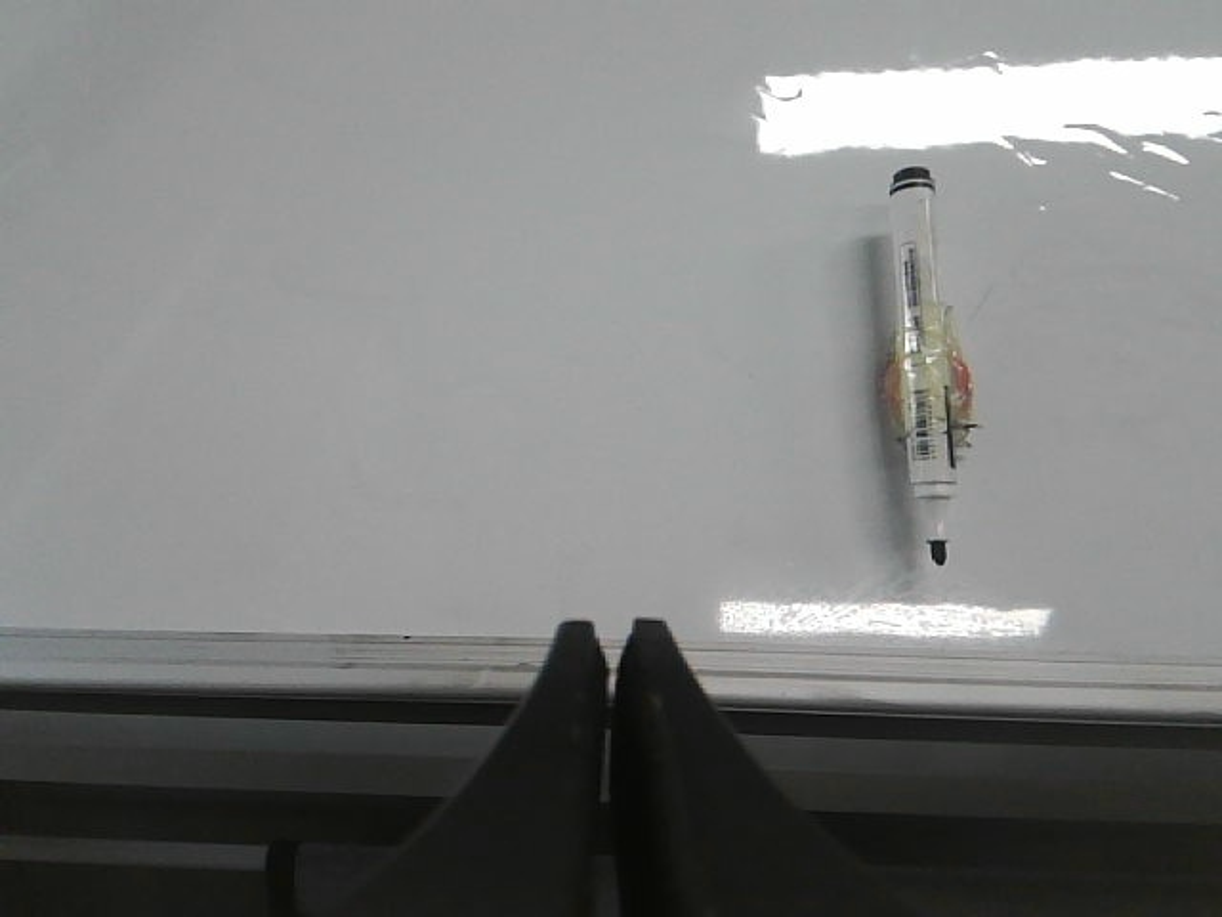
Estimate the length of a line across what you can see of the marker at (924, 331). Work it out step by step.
True span ≈ 13.8 cm
Opposite edges: (912, 166), (942, 565)
Span in the image = sqrt((942 - 912)^2 + (565 - 166)^2) = 400 px
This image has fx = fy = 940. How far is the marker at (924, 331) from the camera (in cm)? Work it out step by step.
Distance from the camera = focal length * true span / span in the image = 940 * 13.8 / 400 = 32.4 cm
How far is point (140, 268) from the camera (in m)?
0.366
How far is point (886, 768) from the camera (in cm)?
32.3
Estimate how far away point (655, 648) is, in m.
0.104
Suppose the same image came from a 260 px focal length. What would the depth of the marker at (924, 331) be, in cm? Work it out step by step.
Distance from the camera = focal length * true span / span in the image = 260 * 13.8 / 400 = 9.0 cm
